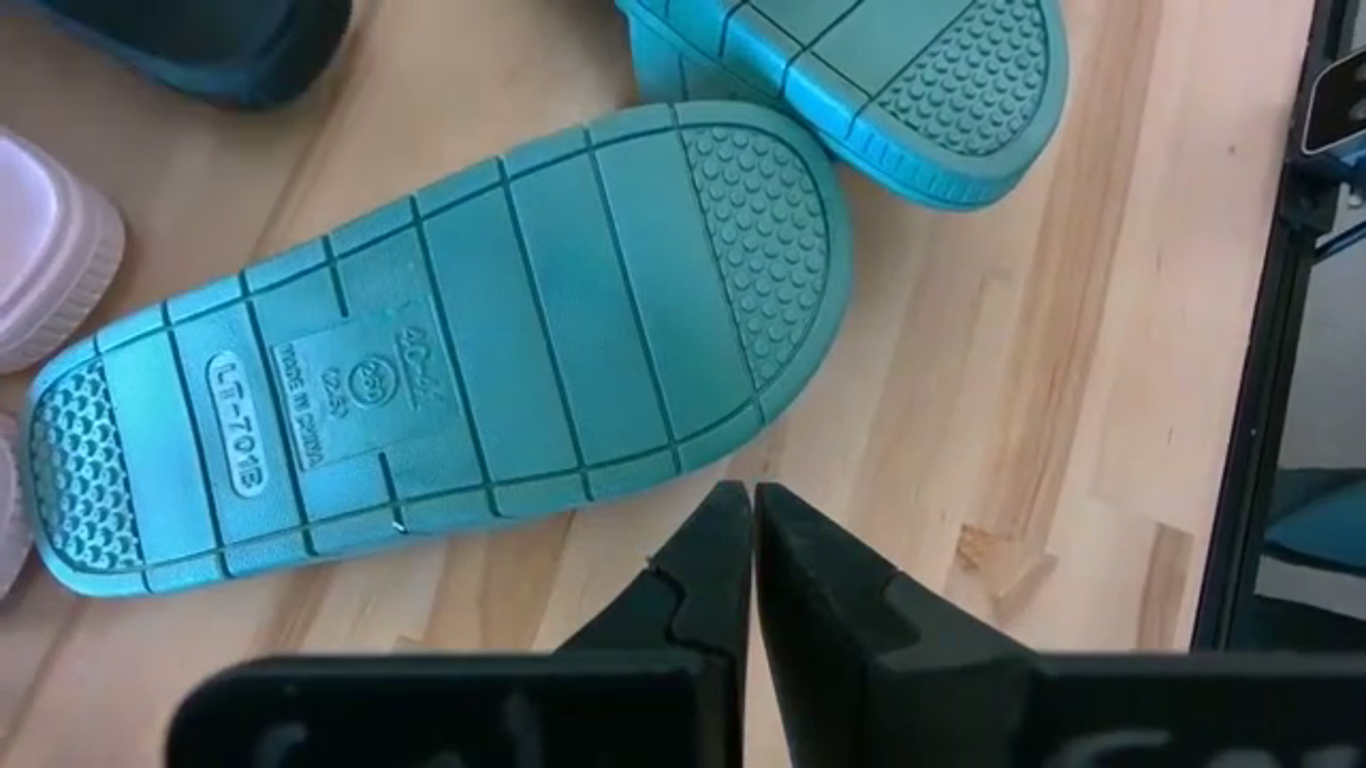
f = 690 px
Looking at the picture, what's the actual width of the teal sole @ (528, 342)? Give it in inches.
Around 3.5 in.

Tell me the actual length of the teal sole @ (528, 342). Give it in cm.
Around 23.7 cm.

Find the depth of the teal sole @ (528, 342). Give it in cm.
Around 18.1 cm.

